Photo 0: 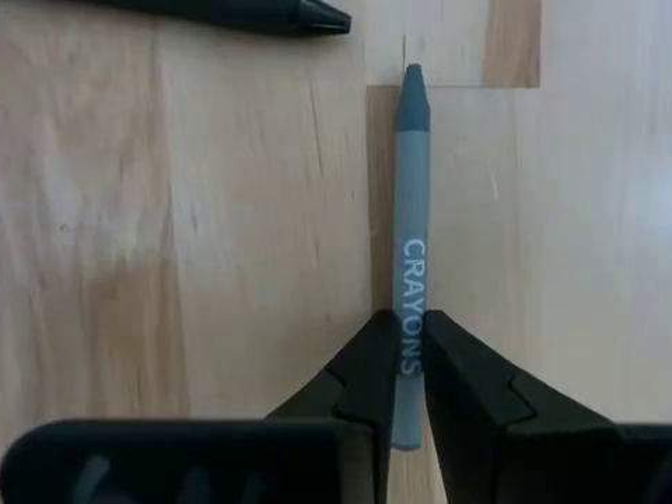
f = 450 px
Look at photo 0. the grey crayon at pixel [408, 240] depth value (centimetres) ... 9.5
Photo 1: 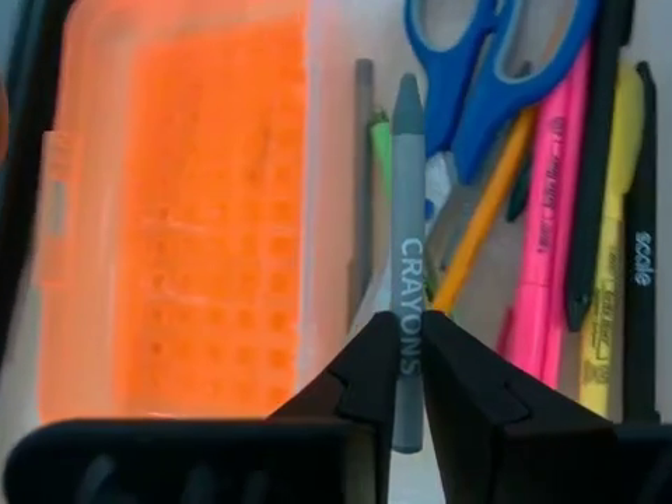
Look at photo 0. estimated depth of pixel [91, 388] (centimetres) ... 10.2
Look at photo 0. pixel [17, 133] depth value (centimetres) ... 9.3
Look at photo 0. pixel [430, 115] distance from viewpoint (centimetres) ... 10.1
